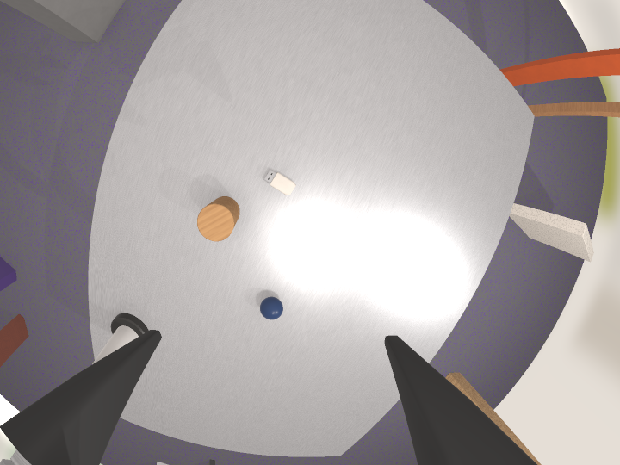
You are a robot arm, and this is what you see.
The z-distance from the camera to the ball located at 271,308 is 37.4 cm.
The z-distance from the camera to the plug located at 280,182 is 35.1 cm.
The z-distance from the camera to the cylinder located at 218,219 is 28.2 cm.
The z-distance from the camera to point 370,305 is 45.4 cm.
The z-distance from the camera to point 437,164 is 40.2 cm.
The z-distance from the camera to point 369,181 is 38.7 cm.
